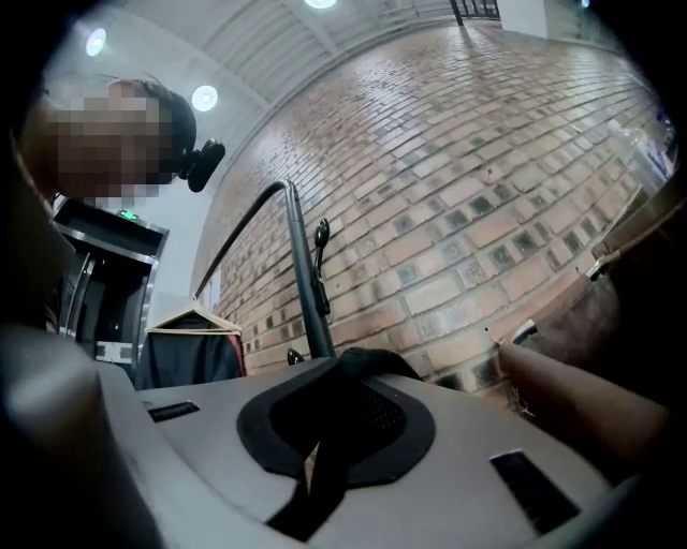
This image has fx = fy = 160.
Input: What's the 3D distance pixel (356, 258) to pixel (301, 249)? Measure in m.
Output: 0.241 m
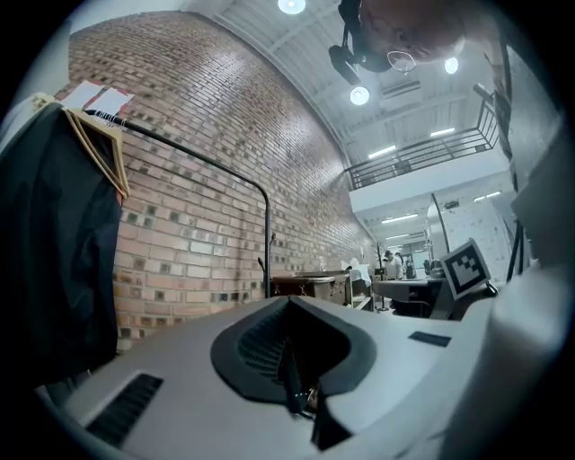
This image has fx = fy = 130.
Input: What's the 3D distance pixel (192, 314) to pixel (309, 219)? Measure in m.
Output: 1.325 m
